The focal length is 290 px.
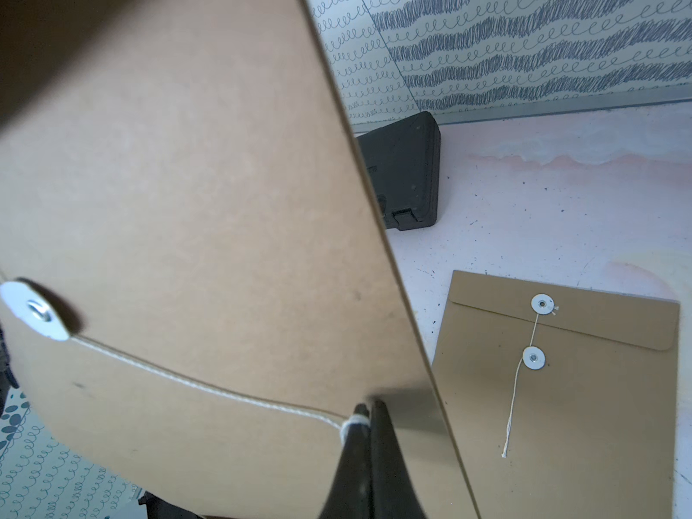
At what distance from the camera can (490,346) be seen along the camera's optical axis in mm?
366

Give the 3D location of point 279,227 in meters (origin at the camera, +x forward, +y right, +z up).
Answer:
(0.062, -0.014, 0.006)

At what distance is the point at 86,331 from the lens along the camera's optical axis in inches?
4.36

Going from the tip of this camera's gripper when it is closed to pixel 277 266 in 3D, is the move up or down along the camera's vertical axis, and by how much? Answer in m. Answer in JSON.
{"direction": "up", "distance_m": 0.047}

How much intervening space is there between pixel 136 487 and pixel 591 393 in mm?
939

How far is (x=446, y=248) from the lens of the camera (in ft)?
1.482

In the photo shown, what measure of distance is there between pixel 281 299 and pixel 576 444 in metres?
0.372

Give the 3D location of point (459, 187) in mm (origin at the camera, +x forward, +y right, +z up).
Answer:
(473, 191, 113)

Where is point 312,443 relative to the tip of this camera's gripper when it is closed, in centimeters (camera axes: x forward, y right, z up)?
(1.8, -2.0, -1.7)

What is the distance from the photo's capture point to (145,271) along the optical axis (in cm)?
8.4

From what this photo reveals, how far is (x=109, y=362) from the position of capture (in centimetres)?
12.1

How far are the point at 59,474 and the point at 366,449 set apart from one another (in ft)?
2.823

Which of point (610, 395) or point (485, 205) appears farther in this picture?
point (485, 205)

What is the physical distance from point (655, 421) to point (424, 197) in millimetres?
342

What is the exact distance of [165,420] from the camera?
5.60 inches

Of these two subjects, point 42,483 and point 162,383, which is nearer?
point 162,383

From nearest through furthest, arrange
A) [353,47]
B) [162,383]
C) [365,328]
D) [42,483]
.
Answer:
[365,328], [162,383], [353,47], [42,483]

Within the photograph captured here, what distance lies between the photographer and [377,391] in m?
0.086

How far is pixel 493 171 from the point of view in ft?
1.458

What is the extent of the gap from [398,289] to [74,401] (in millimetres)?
183

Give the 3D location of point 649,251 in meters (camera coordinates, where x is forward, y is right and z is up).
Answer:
(0.301, 0.340, 0.008)

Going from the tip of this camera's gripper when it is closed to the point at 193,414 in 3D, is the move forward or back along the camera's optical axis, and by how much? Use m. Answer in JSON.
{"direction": "forward", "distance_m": 0.033}

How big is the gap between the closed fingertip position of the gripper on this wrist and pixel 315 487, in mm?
69

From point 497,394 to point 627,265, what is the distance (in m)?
0.204

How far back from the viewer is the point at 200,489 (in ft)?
0.640

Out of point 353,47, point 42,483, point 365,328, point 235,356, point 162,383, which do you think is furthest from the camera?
point 42,483

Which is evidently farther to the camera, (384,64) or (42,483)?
(42,483)
